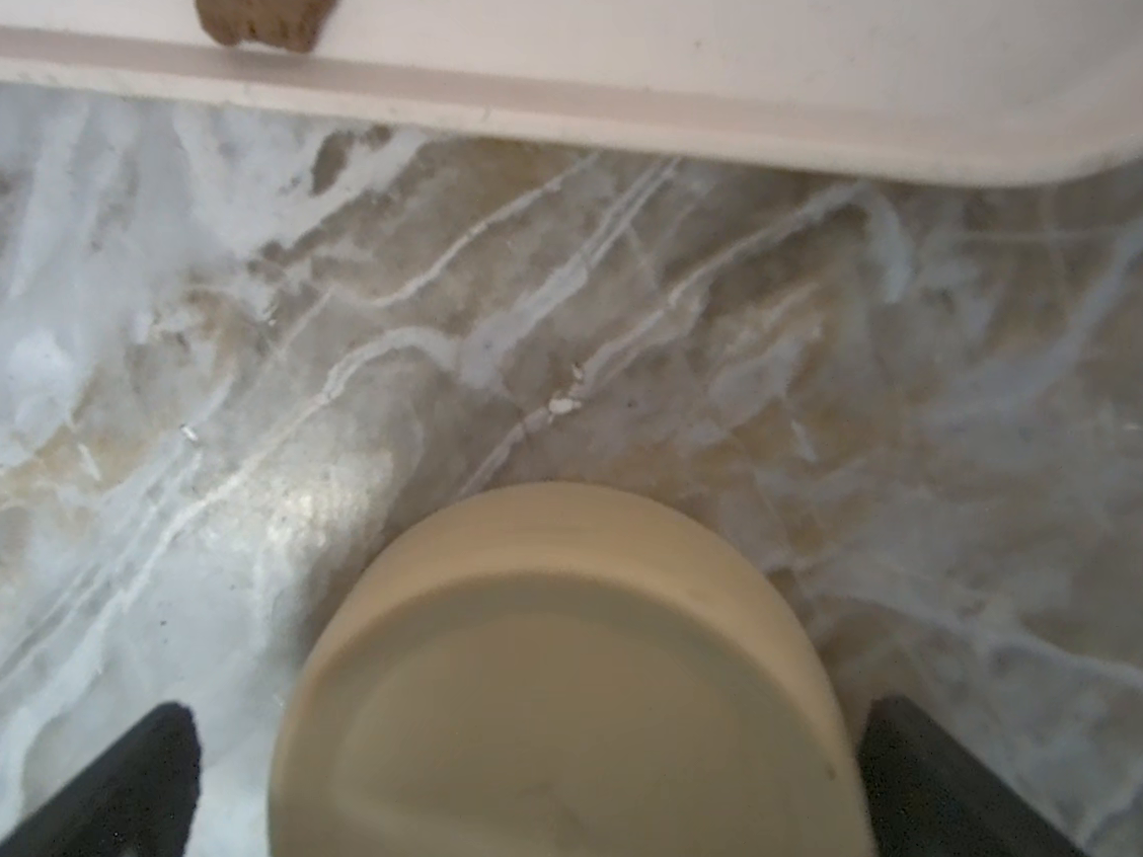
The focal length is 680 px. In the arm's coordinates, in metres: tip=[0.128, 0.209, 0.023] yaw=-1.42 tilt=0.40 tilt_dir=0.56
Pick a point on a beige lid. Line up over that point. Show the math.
Beige lid: pixel (576, 799)
Spot straight below the gripper: (536, 737)
Gap right in the image ≈ 0.006 m
Gap up in the image ≈ -0.004 m
Image right, in the arm's axes = (cos(yaw), sin(yaw)) = (cos(-1.42), sin(-1.42)) = (0.150, -0.989)
Image up, in the arm's axes = (-sin(yaw), cos(yaw)) = (0.989, 0.150)
Move = gap right × image right + gap up × image up = 0.006 × (0.150, -0.989) + (-0.004) × (0.989, 0.150) = (-0.003, -0.007) m
Goal = tip + move = (0.128, 0.209) + (-0.003, -0.007) = (0.125, 0.202) m
Distance to move = √((-0.003)² + (-0.007)²) = 0.008 m
Lined up already (within 0.02 m)? 0.008 < 0.02, so yes
